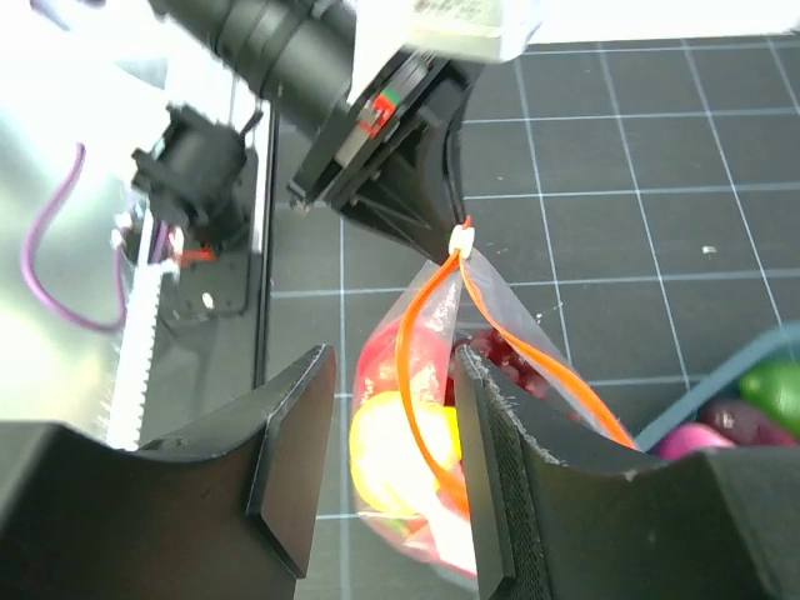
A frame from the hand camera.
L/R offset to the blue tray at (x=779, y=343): Right by 31.0 centimeters.
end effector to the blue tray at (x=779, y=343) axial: 14.6 centimeters.
